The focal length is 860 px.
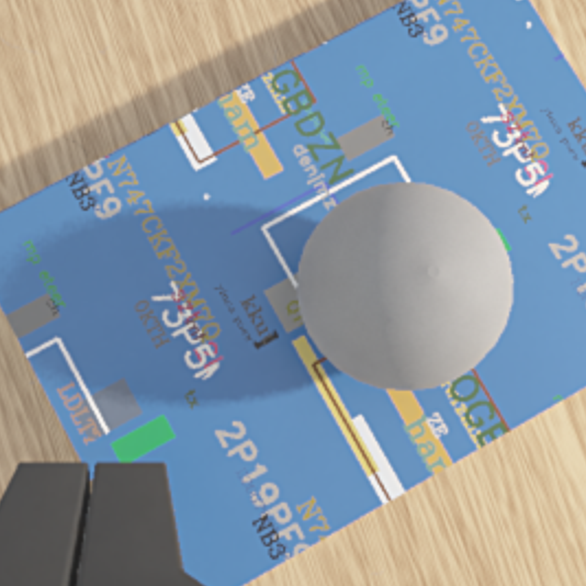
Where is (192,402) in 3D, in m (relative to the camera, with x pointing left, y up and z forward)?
(0.036, -0.039, 0.300)

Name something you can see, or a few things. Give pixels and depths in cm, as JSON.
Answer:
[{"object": "ball", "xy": [404, 286], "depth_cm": 24.8}, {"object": "book", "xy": [222, 229], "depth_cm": 30.9}]

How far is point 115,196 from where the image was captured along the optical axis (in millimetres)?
305

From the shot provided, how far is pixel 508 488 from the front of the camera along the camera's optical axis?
1.111 ft

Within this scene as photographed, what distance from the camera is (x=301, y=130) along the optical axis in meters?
0.318

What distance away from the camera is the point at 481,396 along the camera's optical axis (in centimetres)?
31.6

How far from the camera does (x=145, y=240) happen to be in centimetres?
30.5

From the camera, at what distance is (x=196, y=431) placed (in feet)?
0.983

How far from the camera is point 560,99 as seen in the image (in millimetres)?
334

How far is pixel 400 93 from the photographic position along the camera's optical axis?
0.325 metres
